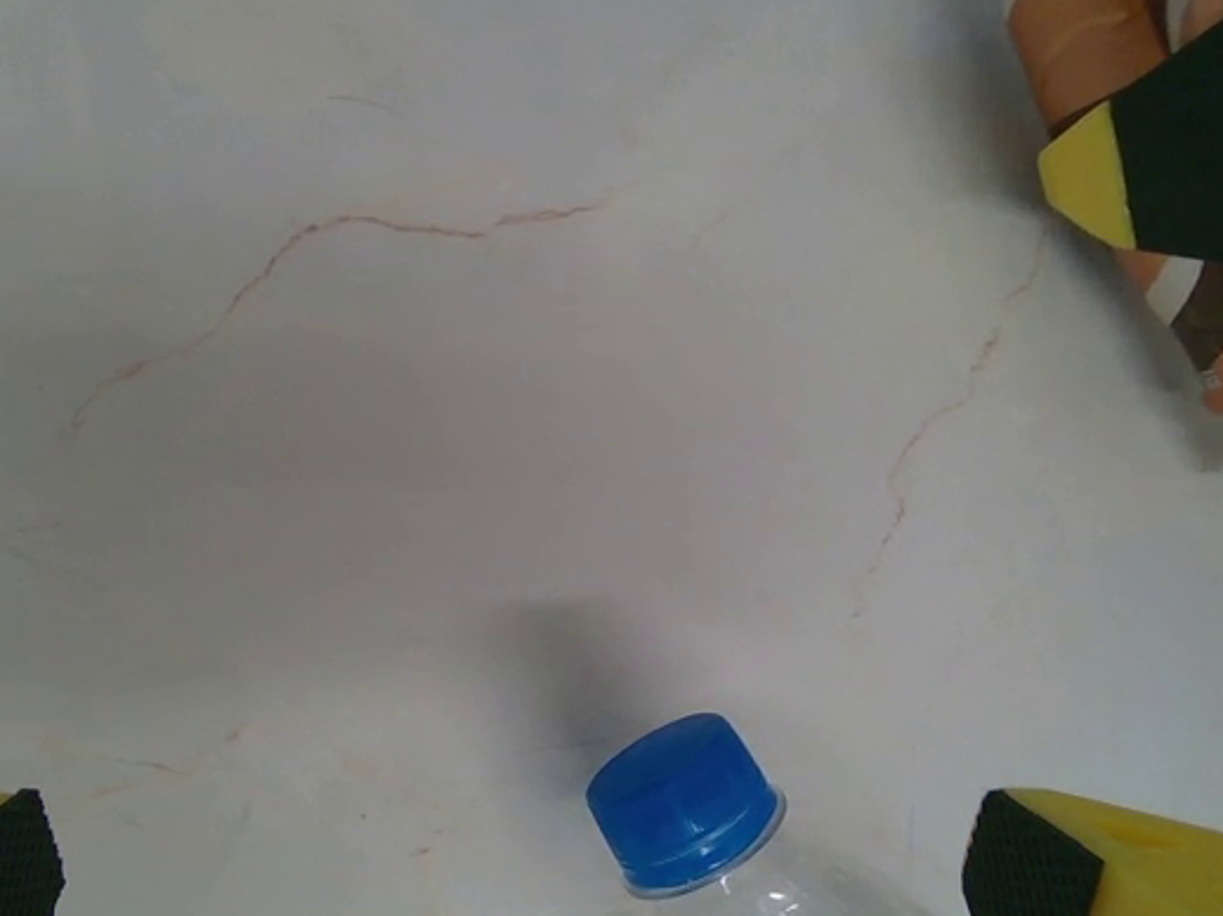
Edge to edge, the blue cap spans 1.2 in.
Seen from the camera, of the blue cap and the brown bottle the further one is the brown bottle.
